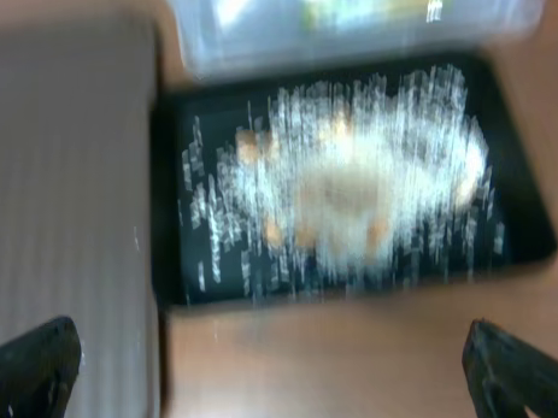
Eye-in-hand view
**the point at (x=86, y=100) further than 8 inches from cam
Yes or no?**
Yes.

**What distance is the point at (x=482, y=253) from the camera at in inches?**
11.6 inches.

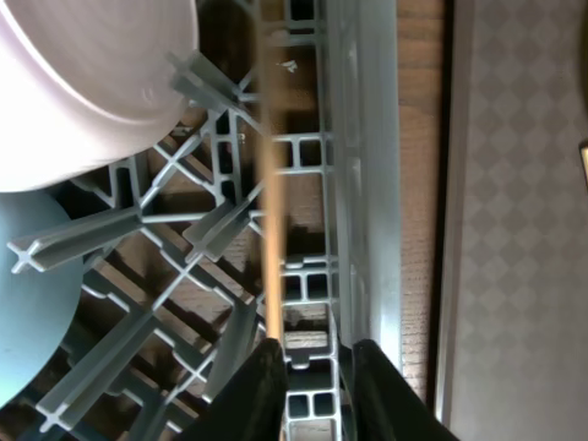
**the point at (x=520, y=173) further than 20 inches from cam
Yes or no?**
No.

**What distance is the point at (x=408, y=294) from the camera at in inches?**
8.7 inches.

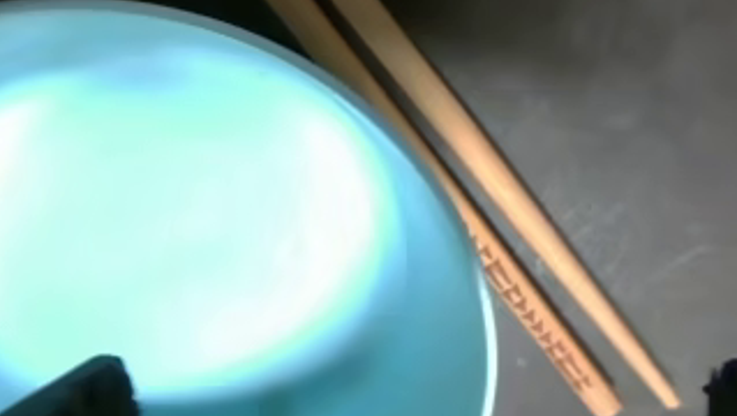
**the point at (x=391, y=359) further than 4 inches from cam
Yes or no?**
Yes.

**What distance is the point at (x=447, y=366) from the camera at in inches?**
5.3 inches.

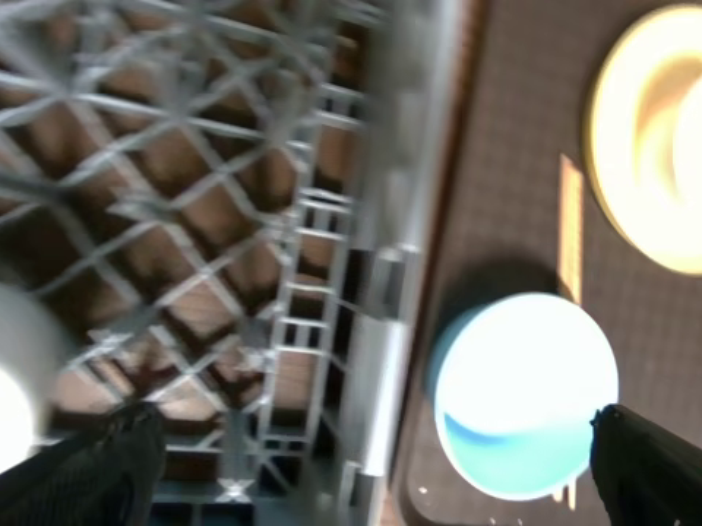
**the point at (x=538, y=444) further than 28 inches from cam
Yes or no?**
No.

**What distance is the point at (x=411, y=178) from the camera at in inches?**
7.8 inches.

